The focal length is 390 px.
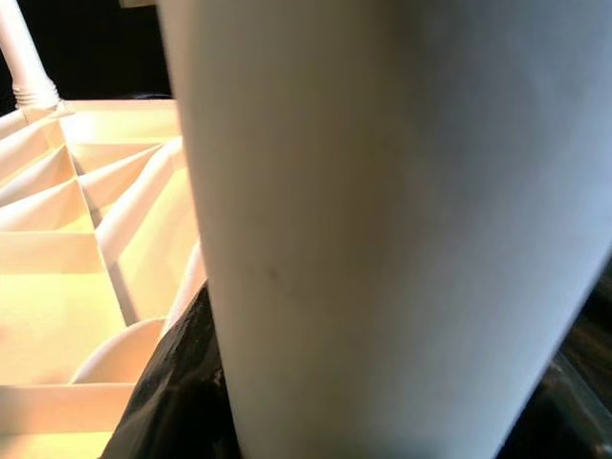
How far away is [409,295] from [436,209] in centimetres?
1.2

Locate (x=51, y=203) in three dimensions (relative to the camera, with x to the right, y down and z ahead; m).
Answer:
(-0.182, -0.016, 0.267)

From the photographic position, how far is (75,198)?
274mm

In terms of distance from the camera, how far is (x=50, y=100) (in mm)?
453

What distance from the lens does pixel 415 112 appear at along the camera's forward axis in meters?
0.041

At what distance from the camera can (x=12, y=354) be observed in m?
0.168

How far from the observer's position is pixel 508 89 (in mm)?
40

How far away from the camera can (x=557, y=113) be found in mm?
42

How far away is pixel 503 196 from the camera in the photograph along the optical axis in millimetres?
45

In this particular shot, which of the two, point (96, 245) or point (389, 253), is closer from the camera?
point (389, 253)

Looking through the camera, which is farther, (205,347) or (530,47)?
(205,347)

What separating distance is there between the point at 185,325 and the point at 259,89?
4.5cm

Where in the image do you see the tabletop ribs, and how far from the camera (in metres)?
(87, 211), 0.267 metres

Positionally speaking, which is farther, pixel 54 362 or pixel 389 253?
pixel 54 362

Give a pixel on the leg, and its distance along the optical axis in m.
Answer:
[382, 220], 0.046 m

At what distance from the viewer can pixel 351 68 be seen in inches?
1.60

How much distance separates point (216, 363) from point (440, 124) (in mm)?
49

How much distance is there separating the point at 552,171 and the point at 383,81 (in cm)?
2.3

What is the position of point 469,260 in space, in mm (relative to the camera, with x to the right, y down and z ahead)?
(21, 4, 48)
